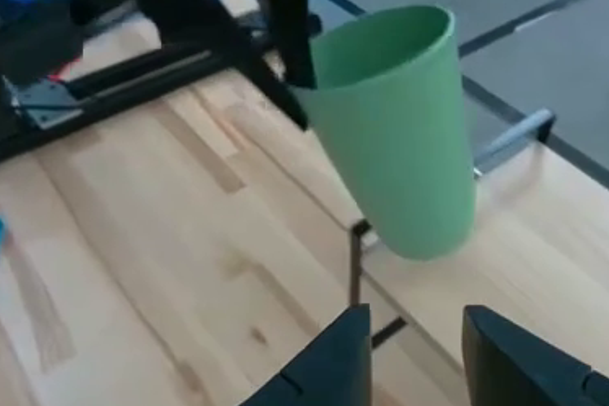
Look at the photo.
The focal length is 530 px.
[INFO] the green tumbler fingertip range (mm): 150
